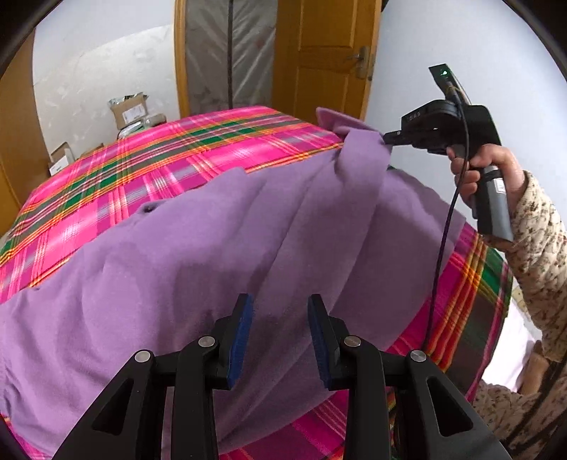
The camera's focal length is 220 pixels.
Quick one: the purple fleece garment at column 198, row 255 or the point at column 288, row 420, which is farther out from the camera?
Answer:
purple fleece garment at column 198, row 255
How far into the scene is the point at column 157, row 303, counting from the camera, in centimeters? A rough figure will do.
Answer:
11
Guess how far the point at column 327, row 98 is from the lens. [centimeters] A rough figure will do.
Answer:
107
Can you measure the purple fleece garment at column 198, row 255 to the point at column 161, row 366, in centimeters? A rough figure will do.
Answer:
8
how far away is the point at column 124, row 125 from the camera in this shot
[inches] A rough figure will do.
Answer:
33
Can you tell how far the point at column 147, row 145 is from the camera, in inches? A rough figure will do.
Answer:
15
